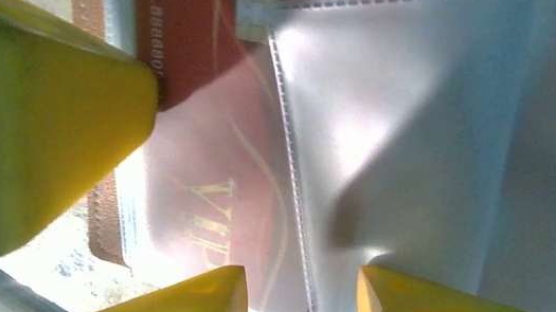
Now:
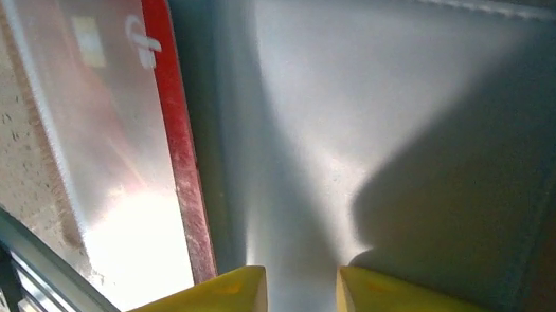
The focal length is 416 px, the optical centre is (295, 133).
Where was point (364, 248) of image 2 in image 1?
moved
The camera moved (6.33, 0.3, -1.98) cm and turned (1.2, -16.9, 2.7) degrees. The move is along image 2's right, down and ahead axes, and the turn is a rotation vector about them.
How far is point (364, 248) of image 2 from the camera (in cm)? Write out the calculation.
Same point in image 1: it moved, so can't triangulate
Estimated depth ≈ 8.3 cm
